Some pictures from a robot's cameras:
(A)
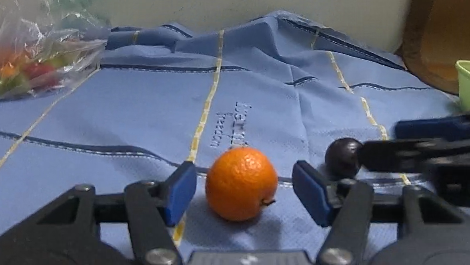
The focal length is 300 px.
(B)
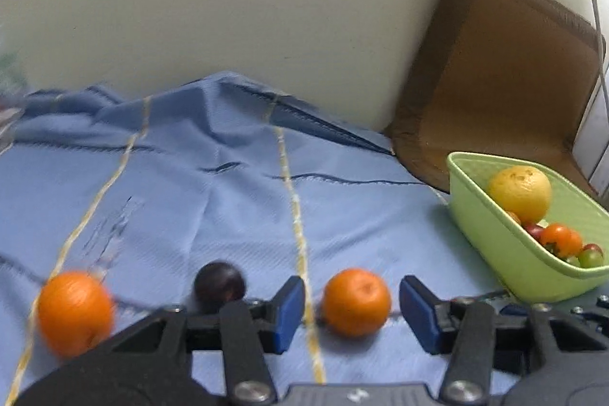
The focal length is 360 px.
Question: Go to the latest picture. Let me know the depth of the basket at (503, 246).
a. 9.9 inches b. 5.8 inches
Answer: a

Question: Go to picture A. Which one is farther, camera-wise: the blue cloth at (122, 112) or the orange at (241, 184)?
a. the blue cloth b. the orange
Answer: a

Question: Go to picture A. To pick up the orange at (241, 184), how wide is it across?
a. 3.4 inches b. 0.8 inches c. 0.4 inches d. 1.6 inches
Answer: d

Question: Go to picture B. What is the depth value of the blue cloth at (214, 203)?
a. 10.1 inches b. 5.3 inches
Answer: a

